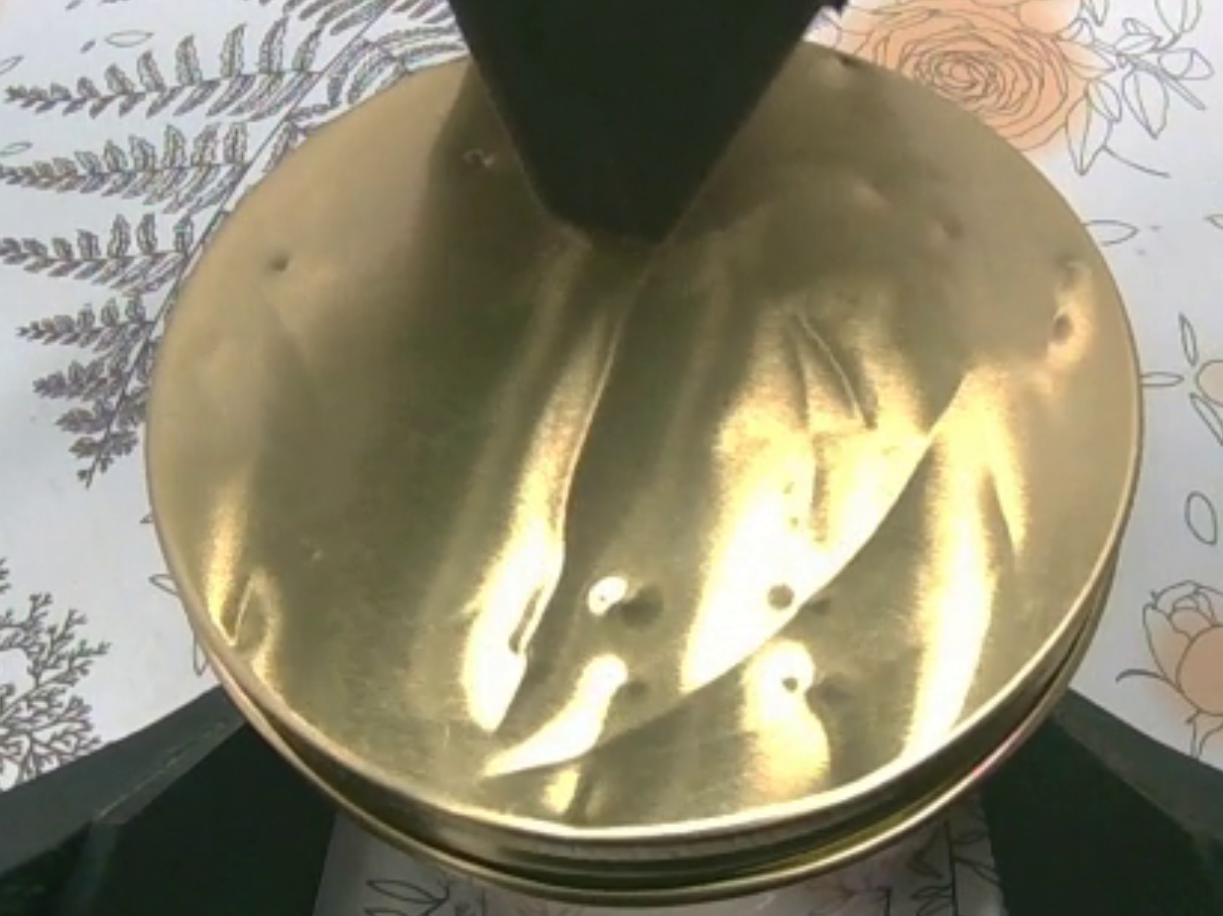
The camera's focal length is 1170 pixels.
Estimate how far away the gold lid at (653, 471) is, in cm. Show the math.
True span ~ 7.7 cm
Edges: (152, 493), (1139, 451)
Apparent span = sqrt((1139 - 152)**2 + (493 - 451)**2) = 988 px
Distance = focal length * true span / apparent span = 1170 * 7.7 / 988 = 9.1 cm
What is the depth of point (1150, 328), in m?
0.183
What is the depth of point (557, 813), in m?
0.078
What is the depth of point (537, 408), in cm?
9.3
